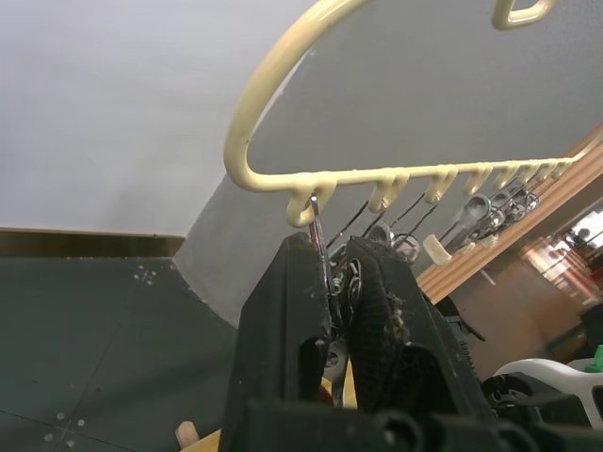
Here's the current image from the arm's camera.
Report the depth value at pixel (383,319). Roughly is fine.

around 7 cm

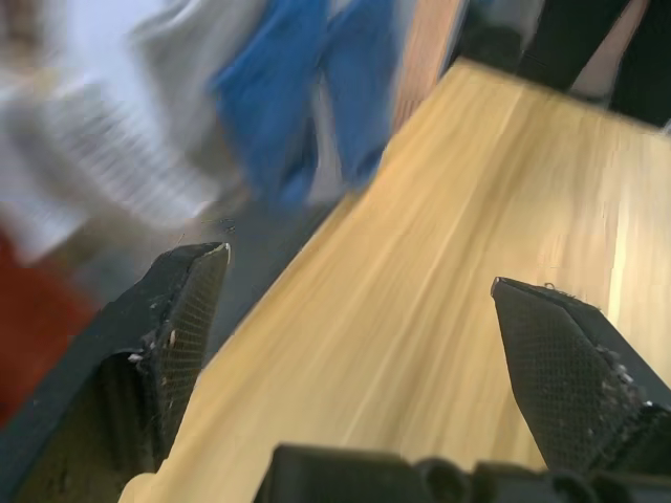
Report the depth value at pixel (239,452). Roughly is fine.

around 26 cm

